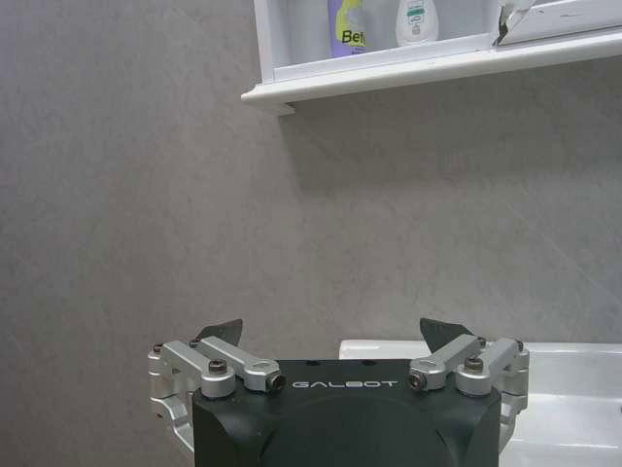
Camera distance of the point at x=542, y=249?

52.7 centimeters.

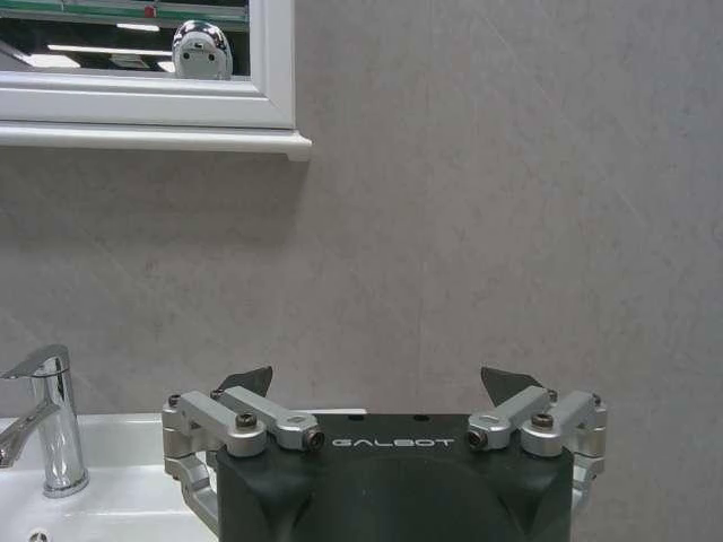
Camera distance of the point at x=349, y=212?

62.1 centimeters.

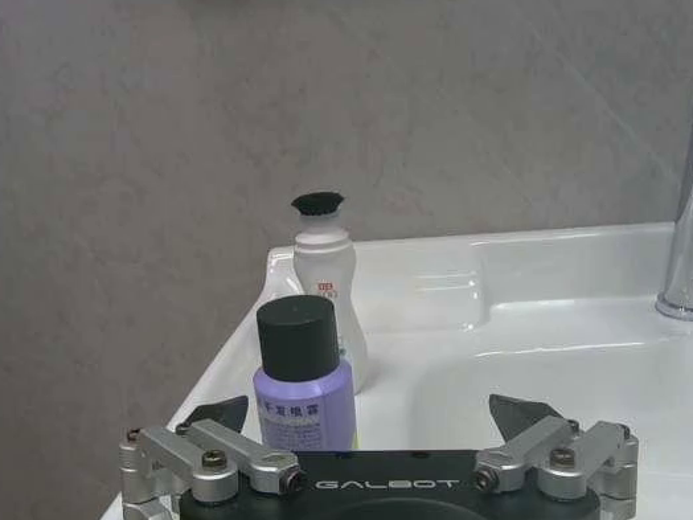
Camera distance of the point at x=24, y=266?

58.9 centimeters.

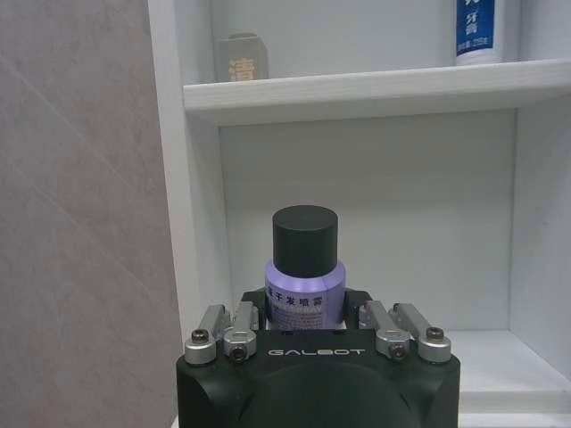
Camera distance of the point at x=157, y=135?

33.3 centimeters.

